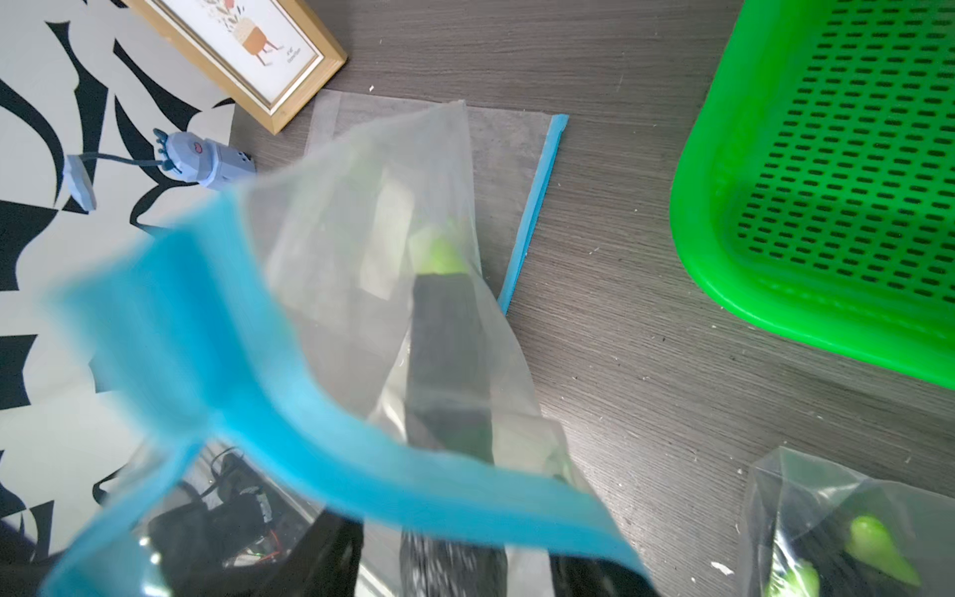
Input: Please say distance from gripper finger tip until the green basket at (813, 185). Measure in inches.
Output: ~11.4 inches
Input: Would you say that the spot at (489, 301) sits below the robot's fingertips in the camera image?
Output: no
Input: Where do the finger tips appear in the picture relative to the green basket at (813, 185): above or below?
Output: below
